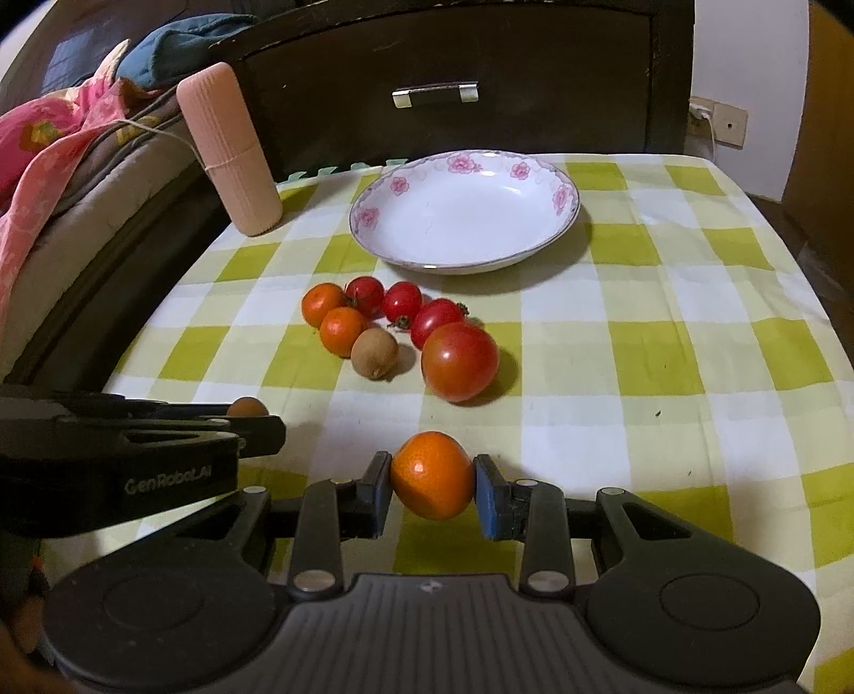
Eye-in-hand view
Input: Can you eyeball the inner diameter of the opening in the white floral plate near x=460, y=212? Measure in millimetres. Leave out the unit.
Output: 173
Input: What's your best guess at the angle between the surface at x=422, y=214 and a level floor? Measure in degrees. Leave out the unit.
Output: 6
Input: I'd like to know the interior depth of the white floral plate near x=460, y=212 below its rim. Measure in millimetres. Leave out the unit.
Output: 27
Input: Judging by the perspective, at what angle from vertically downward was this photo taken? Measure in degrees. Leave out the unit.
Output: 41
